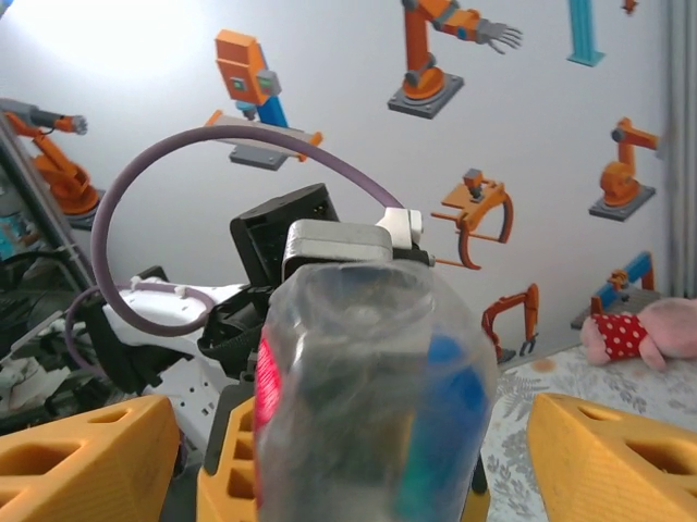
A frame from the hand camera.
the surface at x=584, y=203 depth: 76.8 cm
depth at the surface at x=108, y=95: 62.1 cm
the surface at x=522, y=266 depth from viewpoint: 80.1 cm
